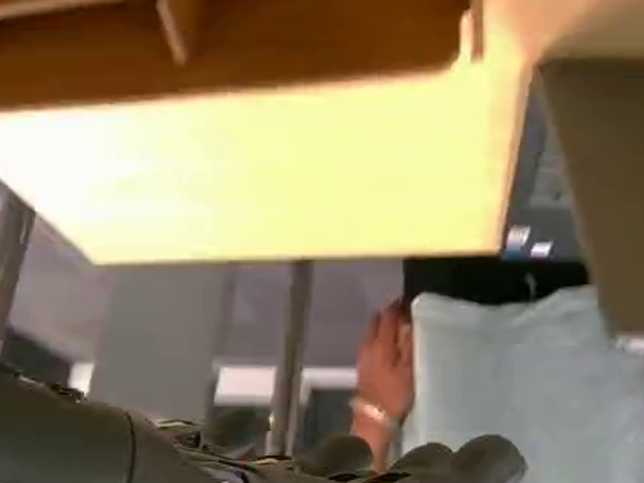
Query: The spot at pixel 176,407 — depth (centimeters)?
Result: 114.5 cm
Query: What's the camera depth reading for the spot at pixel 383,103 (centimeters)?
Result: 45.0 cm
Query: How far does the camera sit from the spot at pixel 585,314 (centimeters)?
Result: 57.1 cm
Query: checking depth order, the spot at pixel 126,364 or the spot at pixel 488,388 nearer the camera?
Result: The spot at pixel 488,388
